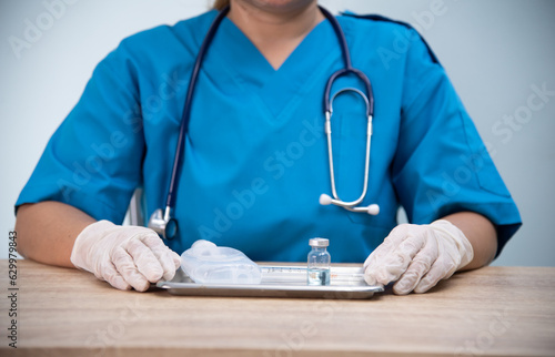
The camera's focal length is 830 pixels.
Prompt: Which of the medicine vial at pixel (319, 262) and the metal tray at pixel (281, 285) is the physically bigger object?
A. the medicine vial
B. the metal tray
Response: B

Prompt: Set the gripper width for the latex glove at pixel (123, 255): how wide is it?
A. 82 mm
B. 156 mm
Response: A

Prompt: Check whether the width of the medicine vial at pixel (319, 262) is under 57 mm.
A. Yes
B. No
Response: A

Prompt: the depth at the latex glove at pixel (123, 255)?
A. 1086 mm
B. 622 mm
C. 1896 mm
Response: A

